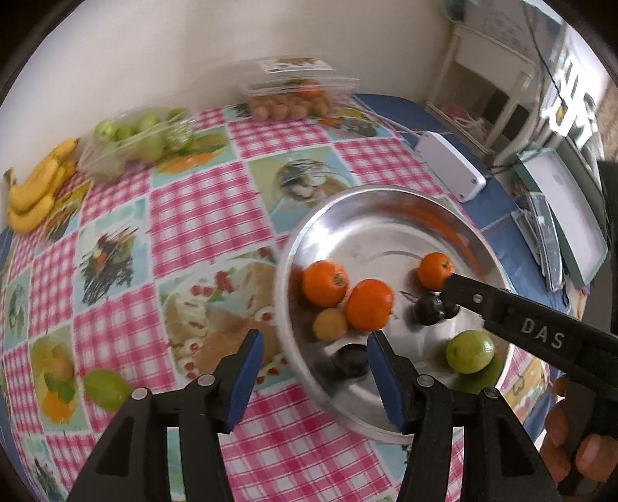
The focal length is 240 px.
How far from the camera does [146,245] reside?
199 mm

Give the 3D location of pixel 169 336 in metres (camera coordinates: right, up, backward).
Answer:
(-0.119, -0.054, -0.167)

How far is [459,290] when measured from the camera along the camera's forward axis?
5.24 inches

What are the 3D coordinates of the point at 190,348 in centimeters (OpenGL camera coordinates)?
(-9.9, -6.1, -16.6)

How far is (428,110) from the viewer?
1.523ft

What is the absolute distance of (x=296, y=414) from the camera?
0.506 feet

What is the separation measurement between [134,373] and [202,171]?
0.232 metres

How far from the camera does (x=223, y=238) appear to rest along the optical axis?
21.3 cm

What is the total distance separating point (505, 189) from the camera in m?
0.336

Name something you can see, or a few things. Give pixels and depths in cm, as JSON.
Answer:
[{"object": "green fruit", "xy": [469, 351], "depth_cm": 15.7}, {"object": "small yellow fruit", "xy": [329, 323], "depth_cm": 16.8}, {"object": "round steel tray", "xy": [386, 204], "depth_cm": 22.7}]

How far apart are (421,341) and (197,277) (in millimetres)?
207

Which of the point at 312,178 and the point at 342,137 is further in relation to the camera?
the point at 342,137

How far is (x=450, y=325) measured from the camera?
0.199 metres

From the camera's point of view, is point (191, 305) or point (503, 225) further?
point (503, 225)

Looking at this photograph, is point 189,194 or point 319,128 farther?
point 319,128

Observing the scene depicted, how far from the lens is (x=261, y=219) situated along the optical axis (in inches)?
8.92

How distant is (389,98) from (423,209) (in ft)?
1.300

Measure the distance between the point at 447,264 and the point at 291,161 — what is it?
210 millimetres
